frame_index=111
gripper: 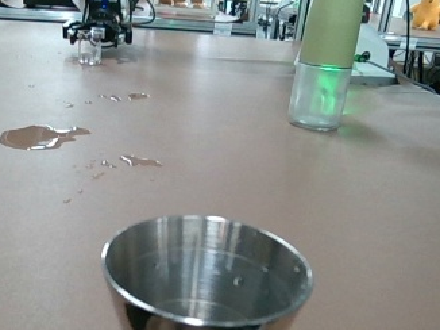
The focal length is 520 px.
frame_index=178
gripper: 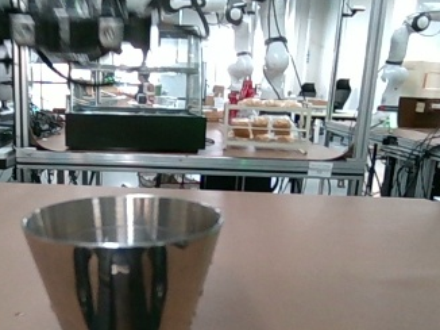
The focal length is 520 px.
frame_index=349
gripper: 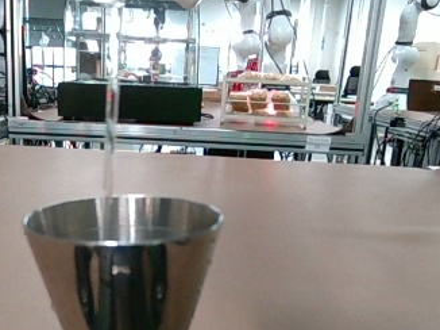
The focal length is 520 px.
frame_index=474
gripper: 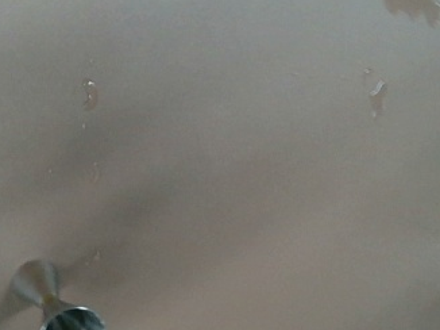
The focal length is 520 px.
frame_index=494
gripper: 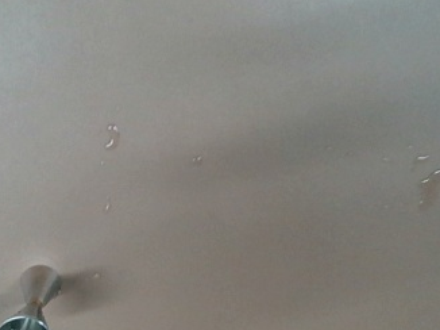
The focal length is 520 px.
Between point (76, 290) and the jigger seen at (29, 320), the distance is 0.102m.
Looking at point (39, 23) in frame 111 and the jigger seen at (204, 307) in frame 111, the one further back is point (39, 23) in frame 111.
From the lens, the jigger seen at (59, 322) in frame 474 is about 0.345m away.
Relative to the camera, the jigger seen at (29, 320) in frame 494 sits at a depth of 0.427m.
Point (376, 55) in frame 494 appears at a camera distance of 0.543m.
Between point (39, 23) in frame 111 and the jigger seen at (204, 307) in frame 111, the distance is 1.701m.
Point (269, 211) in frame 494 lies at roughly 0.555m from the camera.
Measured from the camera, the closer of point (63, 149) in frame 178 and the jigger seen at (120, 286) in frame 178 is the jigger seen at (120, 286) in frame 178.
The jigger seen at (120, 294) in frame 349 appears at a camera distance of 0.100m.
